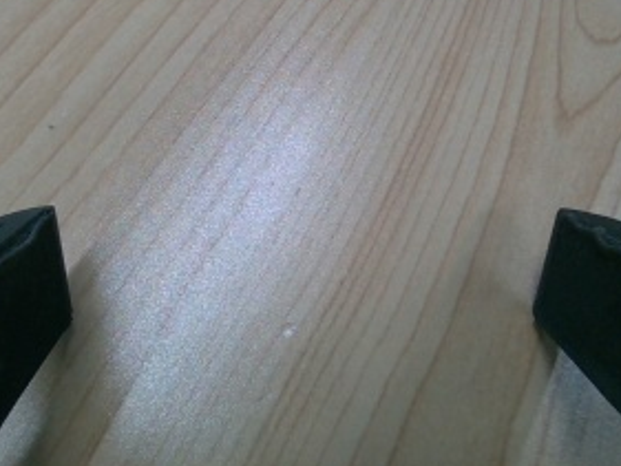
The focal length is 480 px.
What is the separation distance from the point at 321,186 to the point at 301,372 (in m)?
0.041

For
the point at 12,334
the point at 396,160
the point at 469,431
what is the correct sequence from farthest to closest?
1. the point at 396,160
2. the point at 469,431
3. the point at 12,334

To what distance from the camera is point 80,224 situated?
0.100 meters

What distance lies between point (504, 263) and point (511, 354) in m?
0.019

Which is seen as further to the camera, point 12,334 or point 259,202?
point 259,202

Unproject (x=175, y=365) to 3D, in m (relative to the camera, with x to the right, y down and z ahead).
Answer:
(-0.026, 0.026, 0.091)

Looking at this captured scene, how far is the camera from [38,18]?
12.0 centimetres

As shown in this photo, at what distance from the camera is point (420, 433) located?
0.297 feet

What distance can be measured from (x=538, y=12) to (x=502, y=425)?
10.8 cm

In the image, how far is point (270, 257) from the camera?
10.1cm

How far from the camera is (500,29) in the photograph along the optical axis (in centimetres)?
13.1

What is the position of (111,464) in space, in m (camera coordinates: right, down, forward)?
(-0.036, 0.042, 0.083)

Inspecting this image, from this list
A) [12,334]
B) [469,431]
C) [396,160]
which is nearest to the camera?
[12,334]

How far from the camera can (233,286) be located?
0.098 metres

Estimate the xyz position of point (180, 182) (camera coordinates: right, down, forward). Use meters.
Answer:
(-0.029, -0.011, 0.106)

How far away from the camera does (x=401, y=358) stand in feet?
0.313

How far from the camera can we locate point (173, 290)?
0.315 feet

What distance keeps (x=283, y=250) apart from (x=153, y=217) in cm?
2.9

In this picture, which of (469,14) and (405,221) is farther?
(469,14)

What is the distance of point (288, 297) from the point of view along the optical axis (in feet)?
0.321

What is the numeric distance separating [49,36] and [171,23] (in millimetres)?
31

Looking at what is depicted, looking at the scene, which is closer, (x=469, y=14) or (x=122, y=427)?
(x=122, y=427)

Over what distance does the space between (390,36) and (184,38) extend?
0.053 meters
